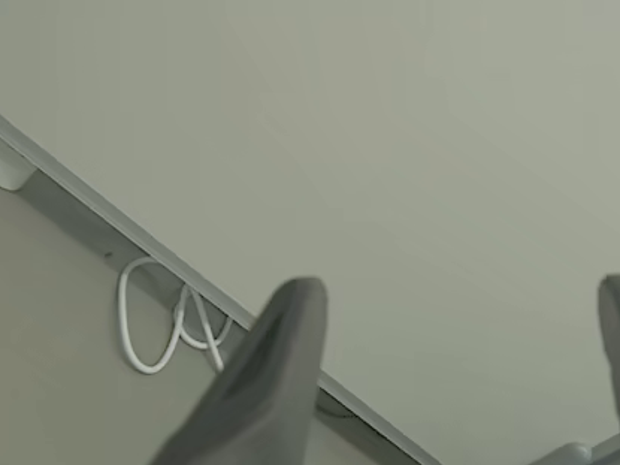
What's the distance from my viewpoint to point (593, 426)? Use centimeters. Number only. 84.6
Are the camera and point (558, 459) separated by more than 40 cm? Yes
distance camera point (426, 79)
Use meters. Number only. 0.655
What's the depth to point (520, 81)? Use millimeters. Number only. 638
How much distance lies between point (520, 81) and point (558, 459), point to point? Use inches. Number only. 20.0
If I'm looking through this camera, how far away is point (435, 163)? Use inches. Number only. 27.5
